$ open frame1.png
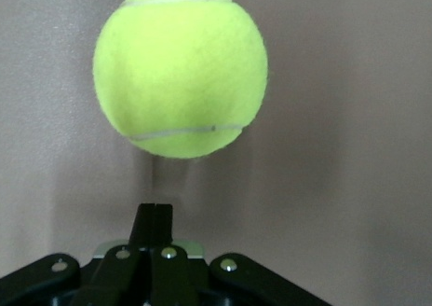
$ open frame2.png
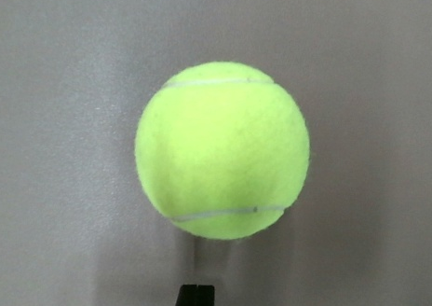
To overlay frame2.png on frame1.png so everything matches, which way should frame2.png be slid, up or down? Up
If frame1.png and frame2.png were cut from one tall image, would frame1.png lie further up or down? Down
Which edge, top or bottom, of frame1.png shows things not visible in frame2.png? Bottom
